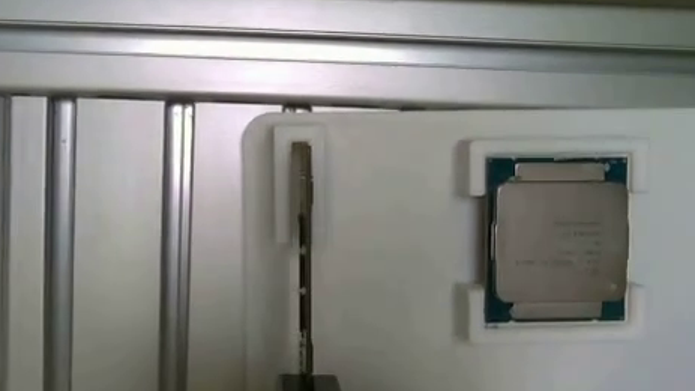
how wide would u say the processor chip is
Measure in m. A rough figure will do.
Approx. 0.04 m
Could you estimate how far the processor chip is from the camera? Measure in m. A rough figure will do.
Approx. 0.18 m
